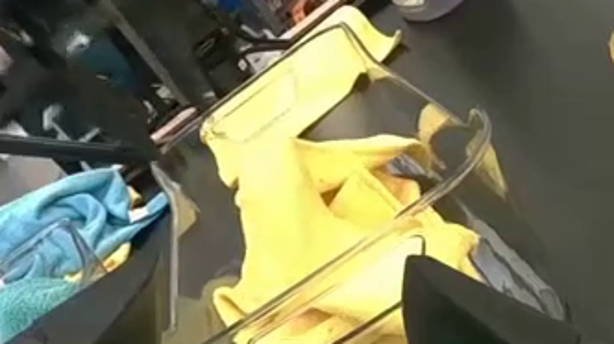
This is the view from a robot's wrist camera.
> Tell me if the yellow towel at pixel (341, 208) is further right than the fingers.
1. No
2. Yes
2.
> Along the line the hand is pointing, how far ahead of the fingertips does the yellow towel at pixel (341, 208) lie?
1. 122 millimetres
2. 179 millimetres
2.
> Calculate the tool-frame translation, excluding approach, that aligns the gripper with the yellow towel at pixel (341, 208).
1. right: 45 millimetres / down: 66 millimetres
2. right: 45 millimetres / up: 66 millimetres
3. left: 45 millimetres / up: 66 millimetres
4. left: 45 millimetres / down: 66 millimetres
1.
